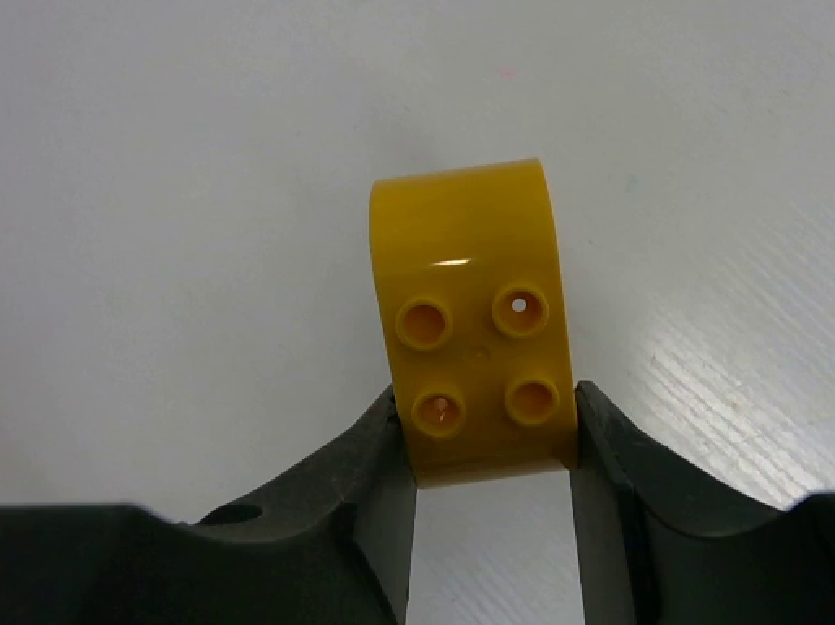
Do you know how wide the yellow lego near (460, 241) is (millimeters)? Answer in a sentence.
For the yellow lego near (460, 241), the width is 32 millimeters.

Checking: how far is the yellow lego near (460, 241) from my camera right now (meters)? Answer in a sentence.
The range from the camera to the yellow lego near (460, 241) is 0.111 meters.

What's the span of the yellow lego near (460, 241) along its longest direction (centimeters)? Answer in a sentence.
The physical length of the yellow lego near (460, 241) comes to roughly 5.8 centimeters.

